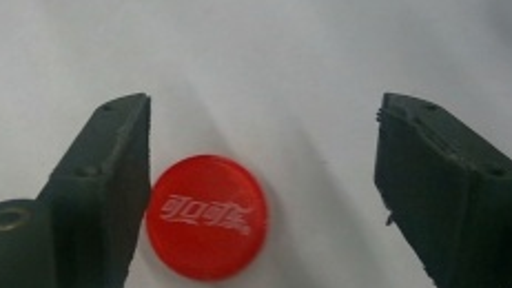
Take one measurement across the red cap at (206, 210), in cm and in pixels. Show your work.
Real span ≈ 2.9 cm
Endpoints: (206, 156), (206, 280)
Apparent span = 280 - 156 = 124 px
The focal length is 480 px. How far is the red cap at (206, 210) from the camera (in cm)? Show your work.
Distance from the camera = focal length · real span / apparent span = 480 · 2.9 / 124 = 11.2 cm
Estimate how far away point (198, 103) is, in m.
0.13
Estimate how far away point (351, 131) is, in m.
0.12
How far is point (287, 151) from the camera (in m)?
0.12
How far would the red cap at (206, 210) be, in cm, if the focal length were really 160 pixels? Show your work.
Distance from the camera = focal length · real span / apparent span = 160 · 2.9 / 124 = 3.7 cm
